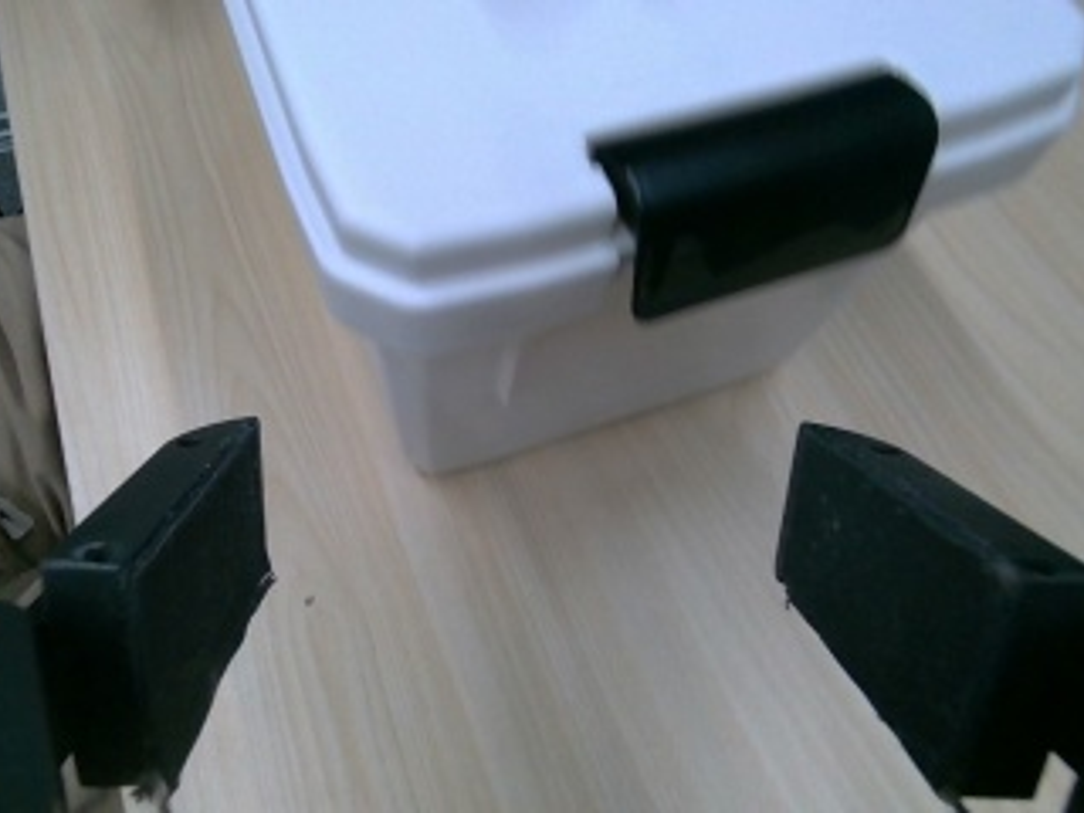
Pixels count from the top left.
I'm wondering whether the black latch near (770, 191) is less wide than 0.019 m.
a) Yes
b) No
b) No
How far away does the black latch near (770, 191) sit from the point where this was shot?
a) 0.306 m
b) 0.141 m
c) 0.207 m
b) 0.141 m
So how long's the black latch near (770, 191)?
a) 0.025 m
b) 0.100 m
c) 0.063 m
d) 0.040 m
c) 0.063 m
